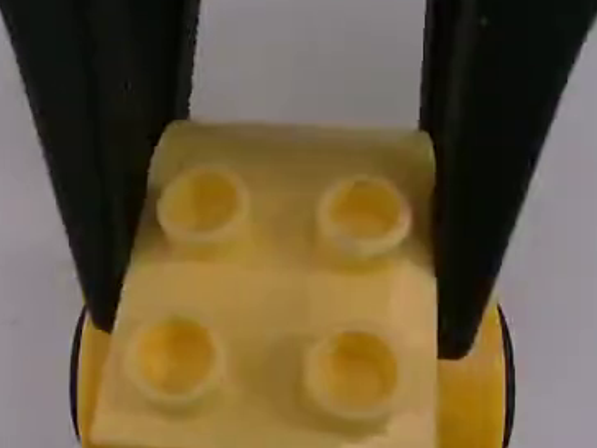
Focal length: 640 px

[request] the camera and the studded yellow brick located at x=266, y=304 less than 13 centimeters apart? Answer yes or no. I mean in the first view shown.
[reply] yes
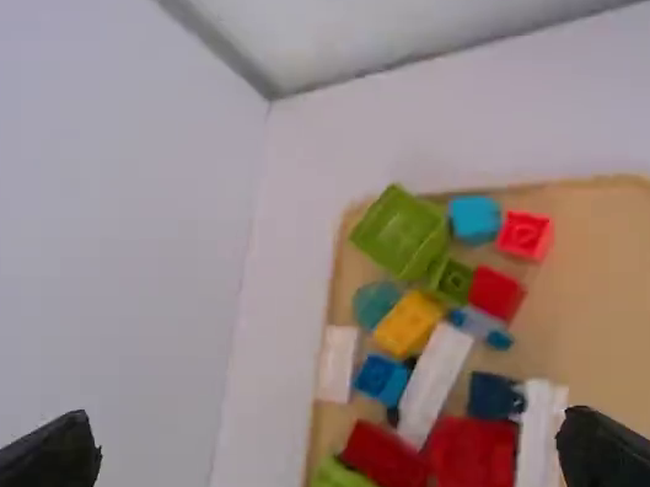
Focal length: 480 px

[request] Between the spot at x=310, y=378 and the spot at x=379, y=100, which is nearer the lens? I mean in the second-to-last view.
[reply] spot at x=310, y=378
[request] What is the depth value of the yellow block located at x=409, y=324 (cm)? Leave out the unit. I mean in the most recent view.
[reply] 38.2
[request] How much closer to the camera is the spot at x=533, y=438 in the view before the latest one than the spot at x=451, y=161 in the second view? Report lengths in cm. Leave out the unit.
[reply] 32.9
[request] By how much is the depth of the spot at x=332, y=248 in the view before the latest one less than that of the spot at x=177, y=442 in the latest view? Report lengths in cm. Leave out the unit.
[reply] 37.5
